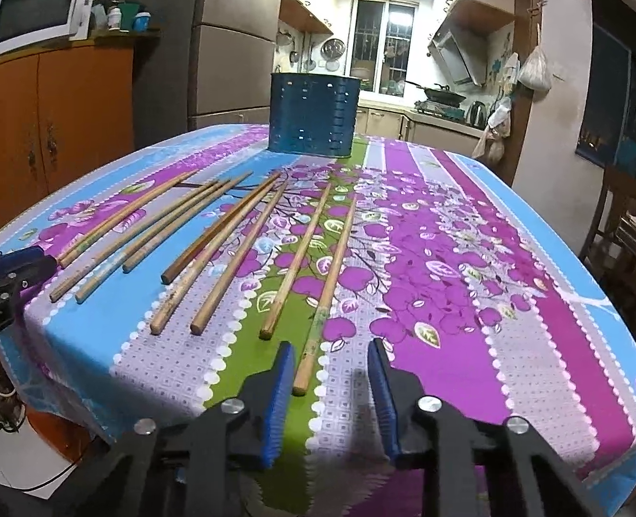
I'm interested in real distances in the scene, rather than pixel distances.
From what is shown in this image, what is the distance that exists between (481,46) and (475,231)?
240.0 cm

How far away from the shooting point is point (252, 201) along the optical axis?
0.925 feet

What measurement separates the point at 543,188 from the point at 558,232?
321 mm

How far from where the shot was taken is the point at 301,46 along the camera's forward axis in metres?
2.901

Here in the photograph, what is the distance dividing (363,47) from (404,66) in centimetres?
56.4

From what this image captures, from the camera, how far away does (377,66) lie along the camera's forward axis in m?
3.089

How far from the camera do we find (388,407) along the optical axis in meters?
0.076

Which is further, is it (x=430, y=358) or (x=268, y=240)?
(x=268, y=240)

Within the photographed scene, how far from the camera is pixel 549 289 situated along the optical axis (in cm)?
20.2

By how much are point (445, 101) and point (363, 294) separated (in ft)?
7.804

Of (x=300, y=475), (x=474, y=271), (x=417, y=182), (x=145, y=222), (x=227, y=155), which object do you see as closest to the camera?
(x=300, y=475)

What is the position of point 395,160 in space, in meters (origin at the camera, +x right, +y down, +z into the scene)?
(0.142, -0.185, 0.516)

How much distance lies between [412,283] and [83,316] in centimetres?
22.1

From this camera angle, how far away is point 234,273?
18.7 centimetres

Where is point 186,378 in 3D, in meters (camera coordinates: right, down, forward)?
(-0.062, 0.054, 0.119)

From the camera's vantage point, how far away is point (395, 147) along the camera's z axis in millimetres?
647

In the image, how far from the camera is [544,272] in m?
0.226

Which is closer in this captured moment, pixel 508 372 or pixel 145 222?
pixel 508 372

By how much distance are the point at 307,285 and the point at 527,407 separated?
0.148 meters

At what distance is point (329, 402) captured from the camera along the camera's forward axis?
0.116 metres

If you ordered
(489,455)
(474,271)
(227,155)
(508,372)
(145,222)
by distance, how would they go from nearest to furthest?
(489,455)
(508,372)
(474,271)
(145,222)
(227,155)

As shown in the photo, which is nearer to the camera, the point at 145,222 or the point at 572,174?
the point at 145,222

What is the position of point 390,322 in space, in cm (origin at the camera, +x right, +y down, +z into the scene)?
(4.1, 3.6, 16.1)
